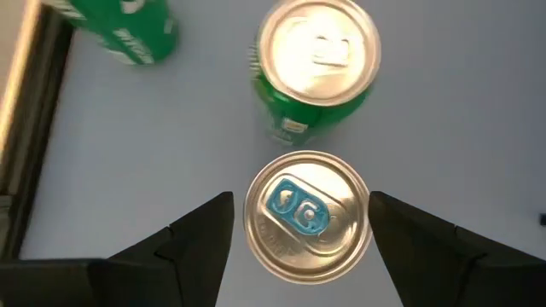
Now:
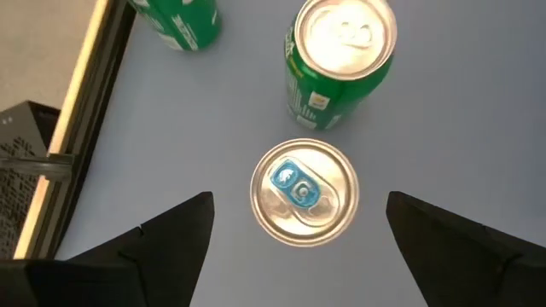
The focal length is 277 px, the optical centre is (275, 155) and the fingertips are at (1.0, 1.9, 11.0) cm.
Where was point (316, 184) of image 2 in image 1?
[323, 203]
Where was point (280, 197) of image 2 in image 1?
[281, 226]
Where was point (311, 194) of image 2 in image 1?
[318, 217]
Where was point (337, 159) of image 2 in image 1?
[341, 171]
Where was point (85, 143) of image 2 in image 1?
[25, 181]
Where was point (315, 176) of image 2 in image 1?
[319, 193]
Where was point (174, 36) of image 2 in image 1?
[122, 50]
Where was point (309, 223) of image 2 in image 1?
[321, 252]
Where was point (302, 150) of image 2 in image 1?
[299, 165]
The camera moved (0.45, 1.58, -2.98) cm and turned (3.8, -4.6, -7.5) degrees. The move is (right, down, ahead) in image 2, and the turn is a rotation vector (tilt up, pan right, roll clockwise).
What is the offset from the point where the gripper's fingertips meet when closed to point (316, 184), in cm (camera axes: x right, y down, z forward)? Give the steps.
In image 1: (323, 203)
Lens distortion: small
Without the rotation = (323, 203) rotated by (-3.8, 4.6, 7.5) degrees = (339, 231)
Parallax in y = 231 - 184 = 47 px
Pixels from centre = 231 - 155 = 76 px
Depth = (focal length * move down - pixels from centre * move ahead) / parallax = (277 * 1.58 - 76 * (-2.98)) / 47 = (437.66 - (-226.48)) / 47 = 664.14 / 47 = 14.1 cm
Right of the camera = (x - centre x) * depth / focal length = (316 - 275) * 14.1 / 277 = 2.1 cm
Down from the camera = (y - centre y) * depth / focal length = (184 - 155) * 14.1 / 277 = 1.5 cm
Offset = (right, down, depth) - fingertips = (2.1, 1.5, 14.1) - (1.0, 1.9, 11.0) = (1.1, -0.4, 3.1) cm
Between the fingers? no
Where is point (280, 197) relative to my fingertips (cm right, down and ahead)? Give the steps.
In image 1: (281, 226)
Lens distortion: small
Without the rotation = (281, 226) rotated by (-3.8, 4.6, 7.5) degrees = (293, 248)
Parallax in y = 248 - 197 = 51 px
Pixels from centre = 248 - 155 = 93 px
Depth = (focal length * move down - pixels from centre * move ahead) / parallax = (277 * 1.58 - 93 * (-2.98)) / 51 = (437.66 - (-277.14)) / 51 = 714.8 / 51 = 14.0 cm
Right of the camera = (x - centre x) * depth / focal length = (280 - 275) * 14.0 / 277 = 0.3 cm
Down from the camera = (y - centre y) * depth / focal length = (197 - 155) * 14.0 / 277 = 2.1 cm
Offset = (right, down, depth) - fingertips = (0.3, 2.1, 14.0) - (1.0, 1.9, 11.0) = (-0.7, 0.2, 3.0) cm
Between the fingers? no
